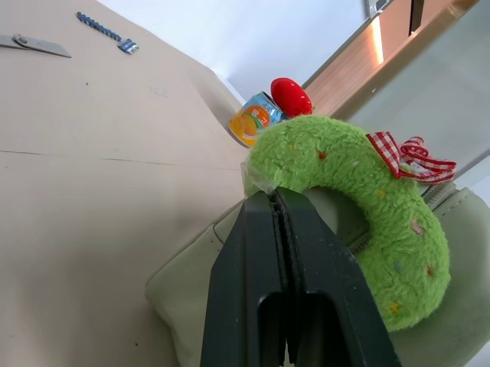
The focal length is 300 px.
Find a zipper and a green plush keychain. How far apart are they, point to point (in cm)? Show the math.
Zipper: at (436, 194), depth ≈ 11.1 cm
Green plush keychain: at (308, 152), depth ≈ 10.3 cm
Gap across the image ≈ 5.2 cm
Depth gap = 11.1 - 10.3 = 0.8 cm
Straight-line distance = sqrt(gap across the image^2 + depth gap^2) = sqrt(5.2^2 + 0.8^2) = 5.3 cm
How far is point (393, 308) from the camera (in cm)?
9.0
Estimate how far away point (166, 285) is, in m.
0.15
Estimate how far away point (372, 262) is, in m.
0.10
